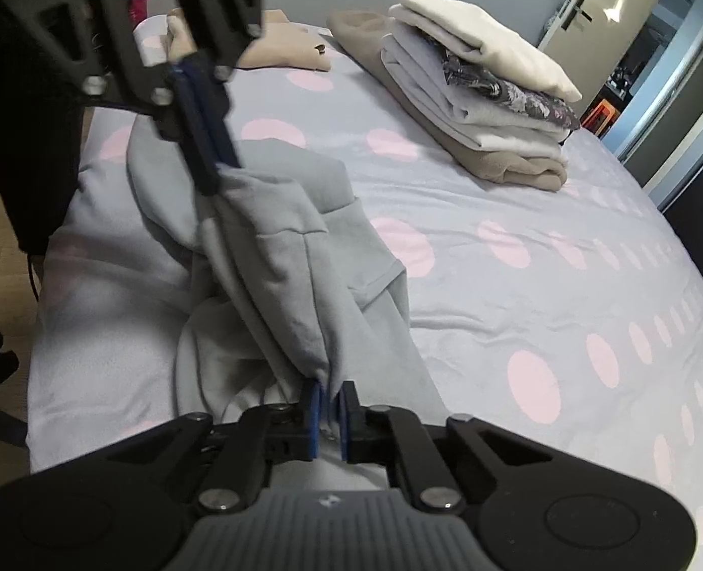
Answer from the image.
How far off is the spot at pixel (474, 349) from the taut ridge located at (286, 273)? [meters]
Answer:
Approximately 0.222 m.
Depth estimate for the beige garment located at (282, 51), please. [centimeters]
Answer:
Approximately 49.7 cm.
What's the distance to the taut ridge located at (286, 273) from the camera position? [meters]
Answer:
Approximately 0.138 m.
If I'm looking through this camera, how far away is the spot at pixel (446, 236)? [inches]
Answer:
Approximately 15.0 in.
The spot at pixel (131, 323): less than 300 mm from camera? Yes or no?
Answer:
Yes.
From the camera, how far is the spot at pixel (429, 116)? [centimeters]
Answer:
Approximately 49.2 cm.
